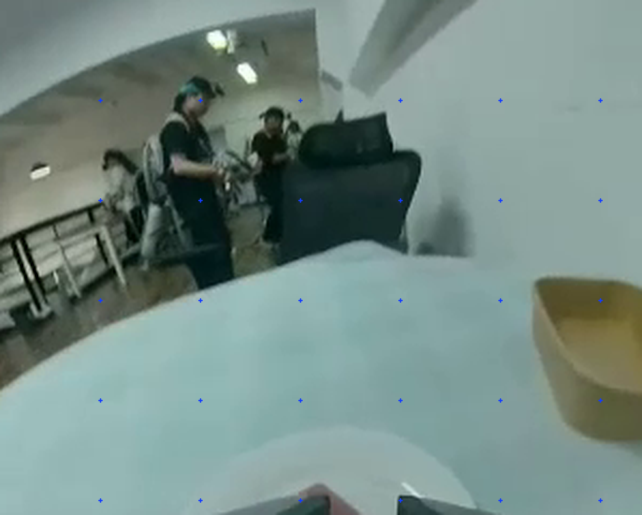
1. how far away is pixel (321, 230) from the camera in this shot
1154 millimetres
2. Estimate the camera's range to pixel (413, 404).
206 millimetres
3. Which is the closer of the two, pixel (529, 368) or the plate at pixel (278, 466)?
the plate at pixel (278, 466)
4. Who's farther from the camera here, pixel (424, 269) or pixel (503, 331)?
pixel (424, 269)
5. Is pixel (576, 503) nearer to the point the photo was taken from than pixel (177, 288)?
yes
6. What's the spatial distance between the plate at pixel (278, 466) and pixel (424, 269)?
353 millimetres
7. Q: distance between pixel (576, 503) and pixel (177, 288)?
3353 millimetres
